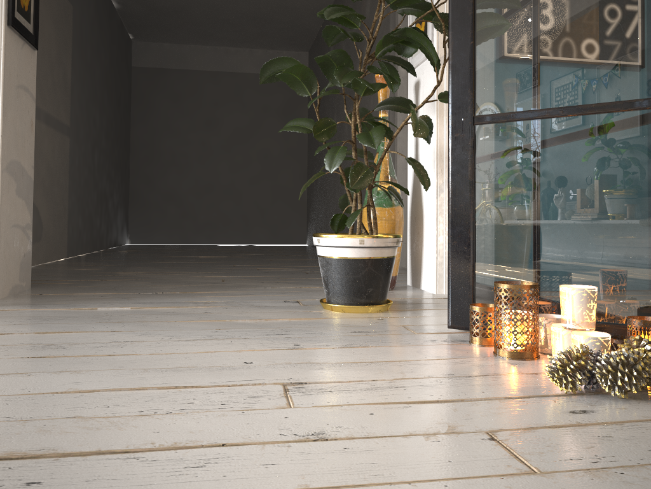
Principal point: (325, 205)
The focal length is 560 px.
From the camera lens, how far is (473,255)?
173cm

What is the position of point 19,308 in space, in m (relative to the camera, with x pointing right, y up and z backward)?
(-1.16, -0.39, -2.13)

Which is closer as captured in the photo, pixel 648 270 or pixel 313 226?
pixel 648 270

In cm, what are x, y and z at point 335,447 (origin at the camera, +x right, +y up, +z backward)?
(2, -36, -84)

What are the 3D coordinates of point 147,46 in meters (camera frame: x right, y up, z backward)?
(-2.64, 2.36, -8.36)

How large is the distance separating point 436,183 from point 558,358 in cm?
164

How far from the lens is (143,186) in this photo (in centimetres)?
829

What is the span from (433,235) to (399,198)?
484 mm

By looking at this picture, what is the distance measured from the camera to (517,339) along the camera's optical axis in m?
1.40

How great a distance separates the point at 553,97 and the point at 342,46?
480 centimetres

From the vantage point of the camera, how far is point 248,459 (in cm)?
80

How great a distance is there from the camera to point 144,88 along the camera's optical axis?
8.34 metres

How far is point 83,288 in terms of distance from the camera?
2.83 metres

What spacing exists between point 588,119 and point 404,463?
1157 millimetres

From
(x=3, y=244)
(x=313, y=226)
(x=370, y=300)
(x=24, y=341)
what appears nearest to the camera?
(x=24, y=341)

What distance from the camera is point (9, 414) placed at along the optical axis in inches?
38.4

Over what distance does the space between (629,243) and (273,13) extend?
6.39m

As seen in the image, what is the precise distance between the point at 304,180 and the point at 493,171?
7067 mm

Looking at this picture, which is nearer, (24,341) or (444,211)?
(24,341)

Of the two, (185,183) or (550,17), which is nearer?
(550,17)

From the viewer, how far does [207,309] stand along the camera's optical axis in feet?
7.10

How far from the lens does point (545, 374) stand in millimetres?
1265

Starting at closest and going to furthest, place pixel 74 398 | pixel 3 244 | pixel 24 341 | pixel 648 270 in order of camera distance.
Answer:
pixel 74 398 → pixel 648 270 → pixel 24 341 → pixel 3 244
